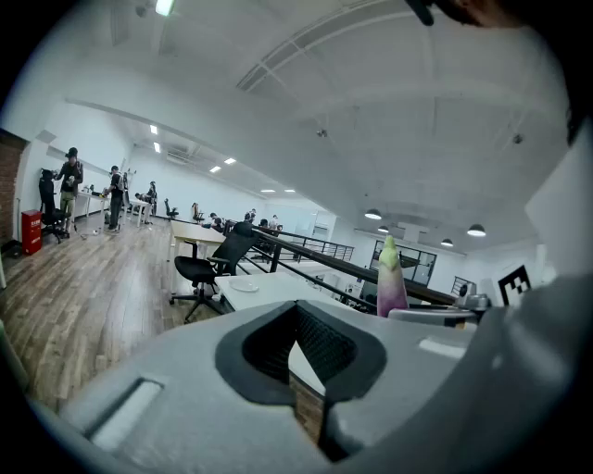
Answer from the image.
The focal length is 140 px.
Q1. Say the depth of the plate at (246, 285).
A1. 76.0 cm

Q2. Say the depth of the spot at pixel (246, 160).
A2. 242.6 cm

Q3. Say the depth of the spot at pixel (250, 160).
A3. 248.9 cm

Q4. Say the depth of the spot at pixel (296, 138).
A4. 291.4 cm

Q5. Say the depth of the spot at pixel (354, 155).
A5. 318.1 cm

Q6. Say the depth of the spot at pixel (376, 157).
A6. 296.8 cm

